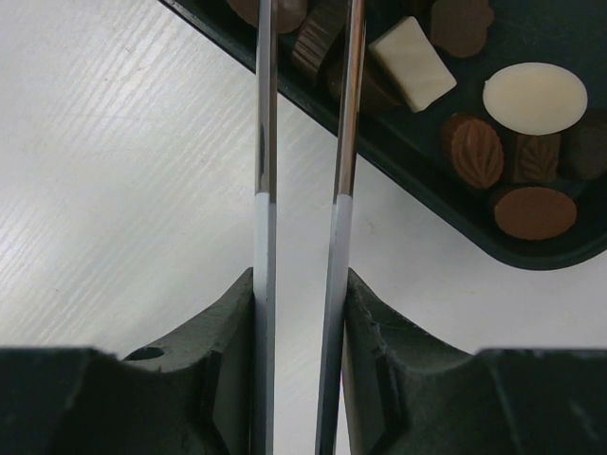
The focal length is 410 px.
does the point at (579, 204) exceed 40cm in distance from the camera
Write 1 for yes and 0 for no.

0

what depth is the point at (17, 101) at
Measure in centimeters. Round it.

20

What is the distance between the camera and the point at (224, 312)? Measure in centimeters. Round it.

10

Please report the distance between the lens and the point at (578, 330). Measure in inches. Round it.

8

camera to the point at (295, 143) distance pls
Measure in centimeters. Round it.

19

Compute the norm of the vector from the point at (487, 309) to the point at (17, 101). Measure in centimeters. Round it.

26

